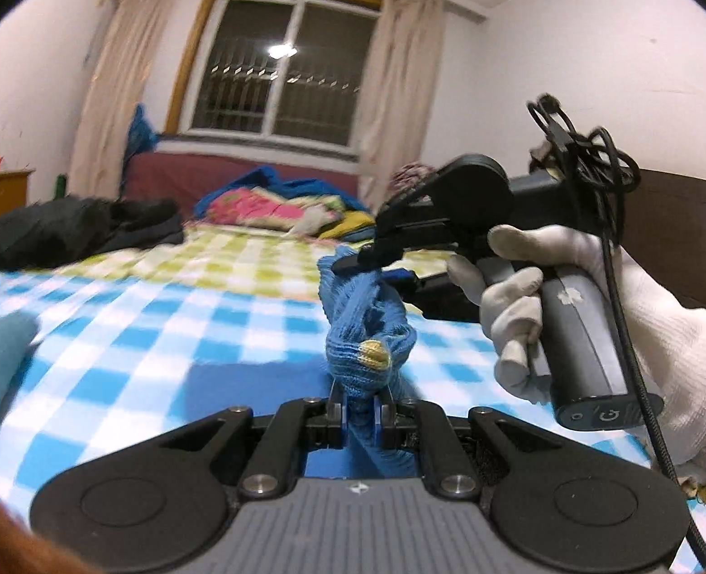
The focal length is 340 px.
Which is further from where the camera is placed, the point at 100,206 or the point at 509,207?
the point at 100,206

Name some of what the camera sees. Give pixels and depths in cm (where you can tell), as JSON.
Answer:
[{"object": "window", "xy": [283, 67]}, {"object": "blue checked sheet", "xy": [129, 344], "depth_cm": 34.0}, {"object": "blue knit sock", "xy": [365, 326]}]

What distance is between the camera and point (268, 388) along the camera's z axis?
327 millimetres

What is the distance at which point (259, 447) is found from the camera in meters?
0.07

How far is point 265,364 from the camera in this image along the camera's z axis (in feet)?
1.26

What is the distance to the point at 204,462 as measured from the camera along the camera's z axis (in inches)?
2.45

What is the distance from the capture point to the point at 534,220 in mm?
178

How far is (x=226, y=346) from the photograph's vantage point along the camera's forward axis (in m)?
0.41

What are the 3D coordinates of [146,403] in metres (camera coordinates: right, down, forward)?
(-0.191, 0.104, 0.256)

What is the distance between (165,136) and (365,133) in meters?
1.40

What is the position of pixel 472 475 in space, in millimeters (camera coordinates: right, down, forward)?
(25, 39, 60)

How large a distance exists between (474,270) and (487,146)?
214.3 centimetres

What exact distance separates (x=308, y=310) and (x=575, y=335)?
0.50 meters

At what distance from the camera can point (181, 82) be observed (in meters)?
1.85

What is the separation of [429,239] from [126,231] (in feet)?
2.85

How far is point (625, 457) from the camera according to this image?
0.28 metres

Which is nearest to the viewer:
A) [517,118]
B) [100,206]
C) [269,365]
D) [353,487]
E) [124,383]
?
[353,487]

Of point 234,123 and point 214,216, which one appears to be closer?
point 214,216
